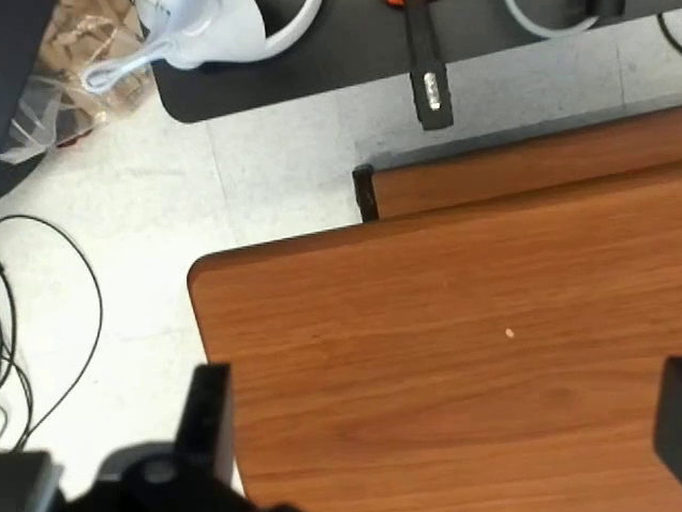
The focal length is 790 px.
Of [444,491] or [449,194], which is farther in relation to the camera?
[449,194]

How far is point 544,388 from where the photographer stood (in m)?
0.488

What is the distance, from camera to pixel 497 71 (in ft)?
3.767

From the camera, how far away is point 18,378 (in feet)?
4.712

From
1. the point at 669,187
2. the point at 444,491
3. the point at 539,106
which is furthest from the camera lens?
the point at 539,106

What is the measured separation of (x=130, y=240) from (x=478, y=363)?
0.958 meters

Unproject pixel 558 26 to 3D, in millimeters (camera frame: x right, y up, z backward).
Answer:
(119, 125, -444)

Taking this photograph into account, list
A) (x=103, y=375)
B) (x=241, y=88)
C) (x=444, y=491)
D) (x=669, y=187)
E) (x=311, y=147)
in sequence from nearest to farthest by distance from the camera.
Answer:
(x=669, y=187)
(x=241, y=88)
(x=444, y=491)
(x=311, y=147)
(x=103, y=375)

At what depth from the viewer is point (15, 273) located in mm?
1381

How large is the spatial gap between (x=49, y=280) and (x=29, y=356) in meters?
0.160

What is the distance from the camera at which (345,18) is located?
45.9 centimetres

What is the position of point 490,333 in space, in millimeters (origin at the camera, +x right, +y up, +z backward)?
(91, -48, -483)

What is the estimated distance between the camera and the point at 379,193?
44.92 inches

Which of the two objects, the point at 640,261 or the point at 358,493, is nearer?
the point at 640,261

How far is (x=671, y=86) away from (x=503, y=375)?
793 millimetres

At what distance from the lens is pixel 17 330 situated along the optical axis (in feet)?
4.629

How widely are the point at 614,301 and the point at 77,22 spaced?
0.956m

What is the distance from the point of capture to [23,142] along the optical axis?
1.032m

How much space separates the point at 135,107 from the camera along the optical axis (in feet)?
4.127

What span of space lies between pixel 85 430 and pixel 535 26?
1258 mm

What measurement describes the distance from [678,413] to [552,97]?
3.474ft

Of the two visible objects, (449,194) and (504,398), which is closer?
(504,398)

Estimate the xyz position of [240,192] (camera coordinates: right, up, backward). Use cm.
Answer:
(-16.3, 10.2, -128.1)
